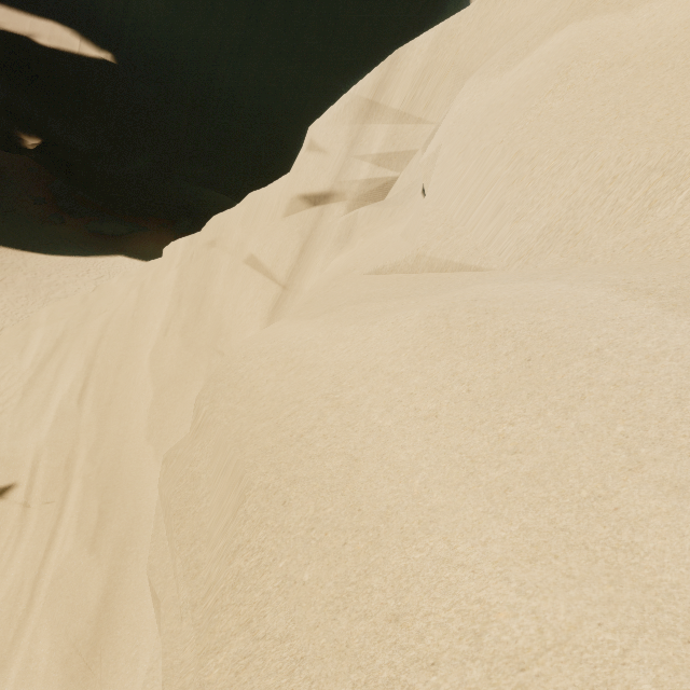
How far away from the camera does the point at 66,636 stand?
5.55 meters

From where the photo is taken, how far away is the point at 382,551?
102 cm

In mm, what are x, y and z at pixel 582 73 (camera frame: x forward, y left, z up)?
(2342, -1614, 1841)

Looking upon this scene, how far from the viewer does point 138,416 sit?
8.27 metres

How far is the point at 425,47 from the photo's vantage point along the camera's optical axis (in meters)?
4.57

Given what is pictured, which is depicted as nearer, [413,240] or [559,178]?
[559,178]

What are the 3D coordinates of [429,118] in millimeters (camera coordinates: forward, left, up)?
(4496, -1103, 2958)

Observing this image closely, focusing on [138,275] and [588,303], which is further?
[138,275]

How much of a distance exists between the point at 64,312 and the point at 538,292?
14.4 metres

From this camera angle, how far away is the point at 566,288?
4.80ft

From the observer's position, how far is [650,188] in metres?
1.69

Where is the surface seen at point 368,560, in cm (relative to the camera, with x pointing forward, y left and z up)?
(103, -7, -64)

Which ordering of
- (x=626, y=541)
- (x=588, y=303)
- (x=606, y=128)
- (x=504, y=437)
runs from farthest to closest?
1. (x=606, y=128)
2. (x=588, y=303)
3. (x=504, y=437)
4. (x=626, y=541)

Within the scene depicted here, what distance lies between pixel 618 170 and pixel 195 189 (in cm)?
3783

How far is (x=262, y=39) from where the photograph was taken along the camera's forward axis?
26.8 metres

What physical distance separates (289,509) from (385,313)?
1.28 m

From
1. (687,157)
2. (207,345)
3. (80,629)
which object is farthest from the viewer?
(207,345)

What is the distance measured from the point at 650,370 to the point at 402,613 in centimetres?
100

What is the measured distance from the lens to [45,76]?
24.4 meters

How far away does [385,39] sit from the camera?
100ft

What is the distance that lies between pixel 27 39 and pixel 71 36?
2541 millimetres

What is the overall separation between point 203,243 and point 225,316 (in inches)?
105

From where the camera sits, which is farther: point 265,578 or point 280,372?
point 280,372
